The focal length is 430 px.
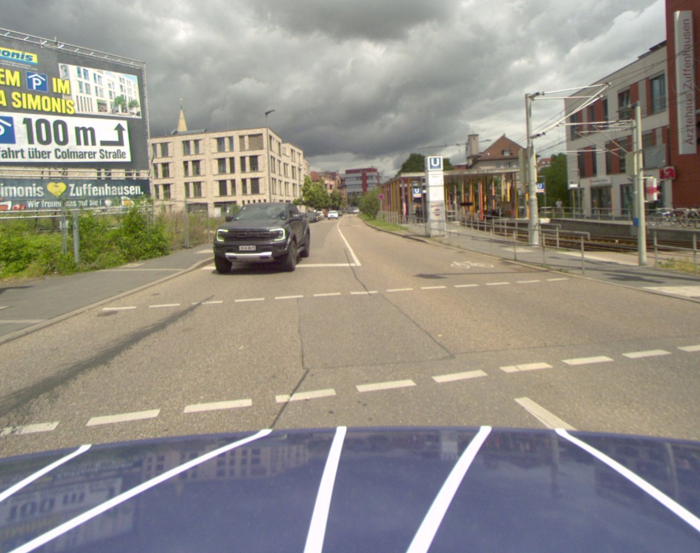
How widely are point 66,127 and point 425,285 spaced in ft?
43.3

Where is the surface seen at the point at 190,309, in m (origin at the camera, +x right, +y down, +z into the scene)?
(-2.81, 0.55, 7.60)

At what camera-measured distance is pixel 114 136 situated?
15.0m

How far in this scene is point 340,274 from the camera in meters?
11.1

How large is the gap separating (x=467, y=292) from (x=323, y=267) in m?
5.02

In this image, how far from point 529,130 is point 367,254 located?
796 cm

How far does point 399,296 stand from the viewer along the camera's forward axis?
27.5 feet

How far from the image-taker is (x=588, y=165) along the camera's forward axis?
40342 millimetres

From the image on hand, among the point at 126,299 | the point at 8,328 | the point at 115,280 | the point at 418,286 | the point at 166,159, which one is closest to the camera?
the point at 8,328

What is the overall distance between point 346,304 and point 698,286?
6923 millimetres

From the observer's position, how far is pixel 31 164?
13.2m

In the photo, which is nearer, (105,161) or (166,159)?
(105,161)

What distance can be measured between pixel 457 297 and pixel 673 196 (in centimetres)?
3072

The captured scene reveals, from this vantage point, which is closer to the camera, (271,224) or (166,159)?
(271,224)

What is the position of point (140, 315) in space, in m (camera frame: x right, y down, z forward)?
(-3.53, 0.63, 7.29)

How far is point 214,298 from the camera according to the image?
28.0 ft

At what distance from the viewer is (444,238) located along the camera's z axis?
2115cm

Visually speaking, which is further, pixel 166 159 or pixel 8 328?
pixel 166 159

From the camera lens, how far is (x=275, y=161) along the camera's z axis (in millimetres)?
65589

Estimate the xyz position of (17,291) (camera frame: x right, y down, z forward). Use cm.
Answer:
(-747, 29, 958)

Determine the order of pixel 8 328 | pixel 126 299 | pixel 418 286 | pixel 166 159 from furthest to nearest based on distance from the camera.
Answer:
pixel 166 159
pixel 418 286
pixel 126 299
pixel 8 328

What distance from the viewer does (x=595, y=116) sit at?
127ft

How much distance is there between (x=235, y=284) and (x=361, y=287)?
3.01 metres
